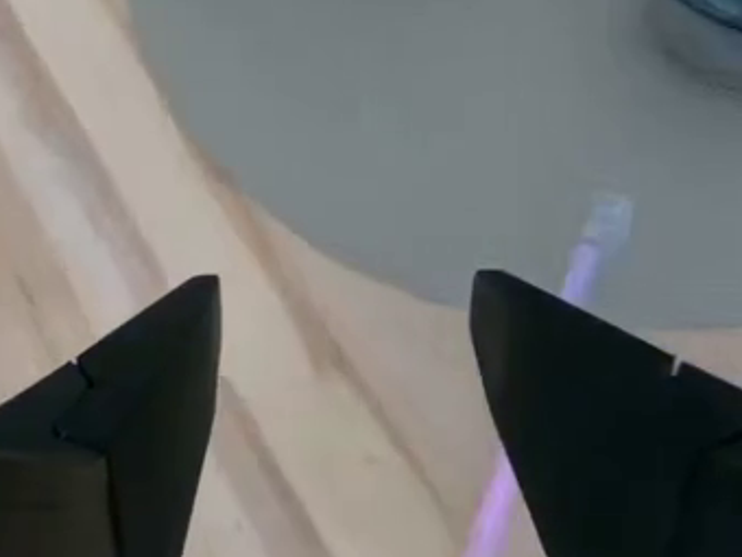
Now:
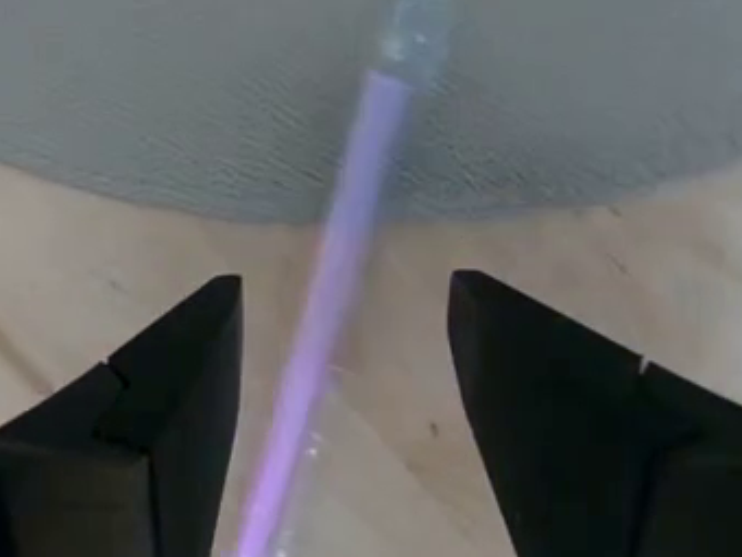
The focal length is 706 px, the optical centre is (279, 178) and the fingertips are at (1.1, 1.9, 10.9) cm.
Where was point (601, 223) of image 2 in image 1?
[722, 341]
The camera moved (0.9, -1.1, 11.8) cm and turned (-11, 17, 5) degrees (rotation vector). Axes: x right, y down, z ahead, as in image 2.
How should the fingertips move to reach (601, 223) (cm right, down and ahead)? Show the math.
In image 1: (722, 341)
Lens distortion: small
Corrected for the turn = (722, 341) rotated by (11, -17, -5) degrees = (469, 166)
Parallax in x = 469 − 601 = -132 px
Pixels from centre = 469 − 279 = 190 px
Depth = (focal length × move right − pixels from centre × move ahead) ÷ parallax = (706 × 0.9 − 190 × 11.8) ÷ (-132) = (635.4 − 2242) ÷ (-132) = -1606.6 ÷ (-132) = 12.2 cm
Right of the camera = (x − centre x) × depth ÷ focal length = (601 − 279) × 12.2 ÷ 706 = 5.6 cm
Down from the camera = (y − centre y) × depth ÷ focal length = (223 − 178) × 12.2 ÷ 706 = 0.8 cm
Offset = (right, down, depth) − fingertips = (5.6, 0.8, 12.2) − (1.1, 1.9, 10.9) = (4.5, -1.1, 1.3) cm
Would closing now pinch that exact spot? maybe
